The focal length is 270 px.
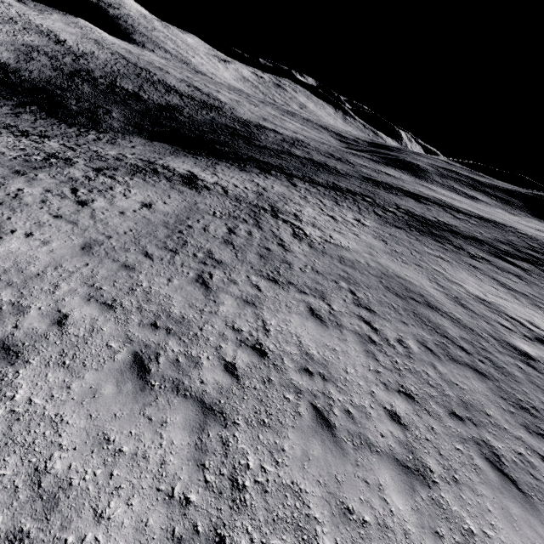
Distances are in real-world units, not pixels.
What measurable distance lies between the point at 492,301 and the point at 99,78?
8691cm

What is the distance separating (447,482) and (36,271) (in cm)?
1115

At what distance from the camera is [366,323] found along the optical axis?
10078 millimetres

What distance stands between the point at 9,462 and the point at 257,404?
3.92 metres

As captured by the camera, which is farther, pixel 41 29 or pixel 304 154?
pixel 41 29

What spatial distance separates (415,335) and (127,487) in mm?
9851

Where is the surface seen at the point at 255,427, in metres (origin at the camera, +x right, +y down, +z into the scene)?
(-0.33, 3.06, 5.34)

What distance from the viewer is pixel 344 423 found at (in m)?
6.01

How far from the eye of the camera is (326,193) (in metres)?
33.0

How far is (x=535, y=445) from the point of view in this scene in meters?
7.08

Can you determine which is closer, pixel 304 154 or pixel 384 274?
pixel 384 274

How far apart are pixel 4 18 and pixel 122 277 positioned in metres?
105

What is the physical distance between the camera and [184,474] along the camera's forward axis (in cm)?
433

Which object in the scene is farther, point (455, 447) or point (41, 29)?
point (41, 29)

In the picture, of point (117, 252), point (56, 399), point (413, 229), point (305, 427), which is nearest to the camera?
point (56, 399)

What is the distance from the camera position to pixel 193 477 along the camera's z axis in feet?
14.2

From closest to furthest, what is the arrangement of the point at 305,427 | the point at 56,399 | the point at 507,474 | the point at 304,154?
the point at 56,399 → the point at 305,427 → the point at 507,474 → the point at 304,154

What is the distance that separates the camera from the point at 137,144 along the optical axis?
38.1 meters

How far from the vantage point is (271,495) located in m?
4.41

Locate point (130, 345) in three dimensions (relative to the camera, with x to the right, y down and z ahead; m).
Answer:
(-3.25, 1.69, 6.24)

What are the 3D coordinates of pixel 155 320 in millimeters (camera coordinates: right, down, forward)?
(-3066, 1269, 7188)

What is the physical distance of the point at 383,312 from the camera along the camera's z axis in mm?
11211

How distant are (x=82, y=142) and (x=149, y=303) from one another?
3426 centimetres
